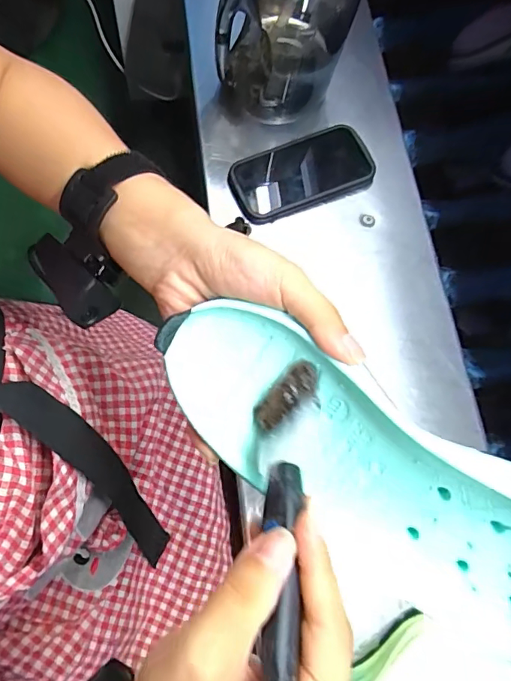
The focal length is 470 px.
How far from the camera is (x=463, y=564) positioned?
0.236 meters

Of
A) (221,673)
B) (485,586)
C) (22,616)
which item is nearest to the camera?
(221,673)

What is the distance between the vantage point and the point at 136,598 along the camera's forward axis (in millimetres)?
424

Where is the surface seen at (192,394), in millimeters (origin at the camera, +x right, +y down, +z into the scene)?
(-37, 28, 252)

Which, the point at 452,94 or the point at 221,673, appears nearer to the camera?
the point at 221,673

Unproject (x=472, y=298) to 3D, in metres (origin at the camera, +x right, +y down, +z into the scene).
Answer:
(0.239, -0.053, 0.610)

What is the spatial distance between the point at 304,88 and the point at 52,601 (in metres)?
0.578

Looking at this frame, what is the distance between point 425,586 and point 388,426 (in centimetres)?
7.4

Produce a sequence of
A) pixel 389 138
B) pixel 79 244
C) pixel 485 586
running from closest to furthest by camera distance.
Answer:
pixel 485 586
pixel 79 244
pixel 389 138

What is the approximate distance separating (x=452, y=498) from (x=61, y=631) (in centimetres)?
31.6

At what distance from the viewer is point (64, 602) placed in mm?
373

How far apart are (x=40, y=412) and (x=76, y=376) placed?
0.060 m

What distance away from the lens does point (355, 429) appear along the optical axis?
0.799 ft

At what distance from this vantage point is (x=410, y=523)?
0.790 ft

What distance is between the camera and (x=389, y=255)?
541 mm

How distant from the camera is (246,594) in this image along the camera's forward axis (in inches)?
7.09

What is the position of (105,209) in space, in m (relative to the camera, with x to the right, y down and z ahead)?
(-0.087, -0.074, 0.249)

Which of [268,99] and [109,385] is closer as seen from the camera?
[109,385]

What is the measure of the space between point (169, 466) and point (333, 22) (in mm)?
465

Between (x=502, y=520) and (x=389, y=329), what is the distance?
1.030ft

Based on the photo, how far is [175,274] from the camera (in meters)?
0.241

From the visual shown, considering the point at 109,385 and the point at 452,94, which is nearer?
the point at 109,385

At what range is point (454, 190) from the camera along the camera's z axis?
0.691 metres
